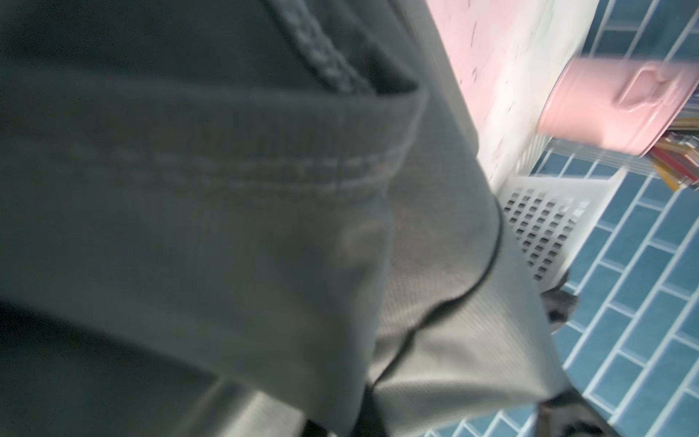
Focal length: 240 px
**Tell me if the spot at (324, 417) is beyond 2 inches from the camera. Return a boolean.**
True

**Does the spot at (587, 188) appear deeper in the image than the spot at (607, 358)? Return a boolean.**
False

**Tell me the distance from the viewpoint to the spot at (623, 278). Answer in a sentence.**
The spot at (623, 278) appears at a camera distance of 17.9 inches.

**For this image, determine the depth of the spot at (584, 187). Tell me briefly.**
The scene depth at the spot at (584, 187) is 12.2 inches.

